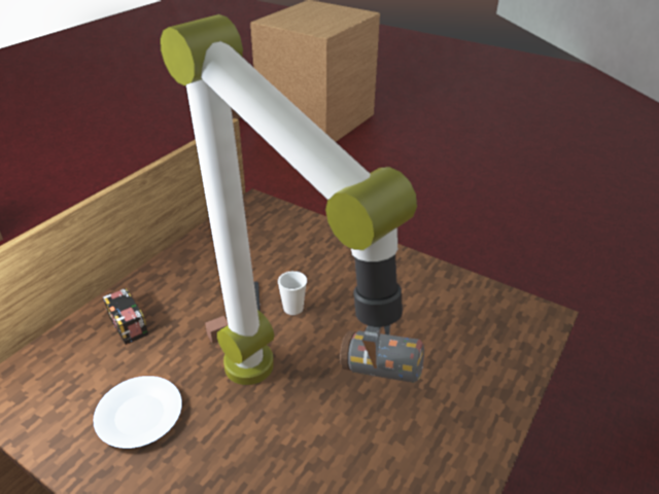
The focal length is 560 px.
How far from the camera would you say the point at (266, 372) is? A rough figure will do. Say it as you would aloud.
one hundred thirty-four centimetres
Is it the box at (126, 316) or the jar at (390, 357) that's closer to the camera?
the jar
What distance is the cup at (292, 296) from the camera at? A rough figure will do. Say it as you would aloud.
one hundred forty-eight centimetres
The block at (214, 327) and the point at (400, 228): which one is nearer to the camera?
the block at (214, 327)
Estimate depth: the point at (259, 397). A rough figure will do. Say it as you would aloud.
one hundred thirty-one centimetres
Do you think the point at (134, 416) or the point at (273, 306) is closer to the camera?
the point at (134, 416)
How far is the block at (214, 327) to the jar at (390, 357)? A rough figure will do. Say it as you would aloud.
sixty-four centimetres
